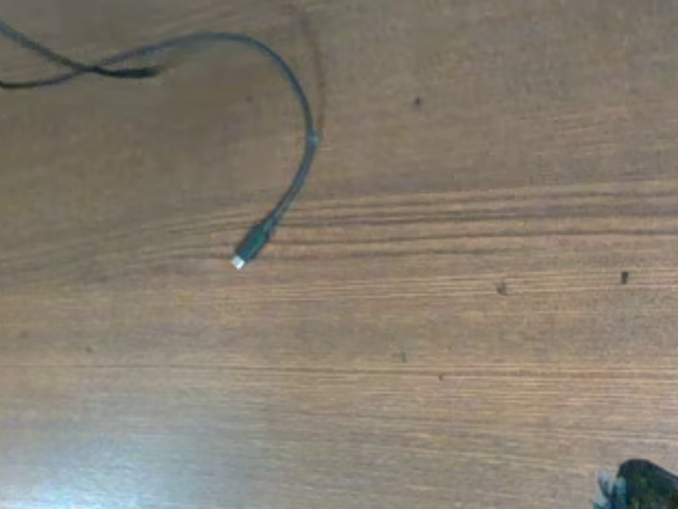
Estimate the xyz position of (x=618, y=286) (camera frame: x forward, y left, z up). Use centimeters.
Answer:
(37.8, -14.3, -1.6)

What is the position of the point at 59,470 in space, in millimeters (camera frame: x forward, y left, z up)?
(504, 205, -159)

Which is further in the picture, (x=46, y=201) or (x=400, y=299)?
(x=46, y=201)

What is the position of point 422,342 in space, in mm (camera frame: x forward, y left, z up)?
(413, -47, -50)

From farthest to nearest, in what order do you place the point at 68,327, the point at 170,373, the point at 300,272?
the point at 68,327 > the point at 170,373 > the point at 300,272

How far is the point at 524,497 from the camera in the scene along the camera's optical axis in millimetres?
383

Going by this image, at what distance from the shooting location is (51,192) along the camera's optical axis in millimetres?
540

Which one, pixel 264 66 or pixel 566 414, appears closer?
pixel 566 414

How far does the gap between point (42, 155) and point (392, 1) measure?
0.302m

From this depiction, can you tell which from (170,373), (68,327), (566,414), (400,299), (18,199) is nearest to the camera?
(566,414)

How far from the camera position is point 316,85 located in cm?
46.0

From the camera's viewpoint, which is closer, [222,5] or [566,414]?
[566,414]

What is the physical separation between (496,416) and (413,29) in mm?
234

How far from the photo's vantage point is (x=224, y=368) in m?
0.461

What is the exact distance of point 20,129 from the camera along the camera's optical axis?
56.2 centimetres

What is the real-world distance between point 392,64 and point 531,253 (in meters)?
0.145

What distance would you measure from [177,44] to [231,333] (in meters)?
0.218

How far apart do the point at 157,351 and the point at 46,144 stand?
0.202m

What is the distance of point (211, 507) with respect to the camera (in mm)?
452

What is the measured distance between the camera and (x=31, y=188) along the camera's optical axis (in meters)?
0.550

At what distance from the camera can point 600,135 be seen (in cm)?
39.0

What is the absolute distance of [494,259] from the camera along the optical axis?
1.322 ft

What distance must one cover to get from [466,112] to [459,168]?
0.111 feet
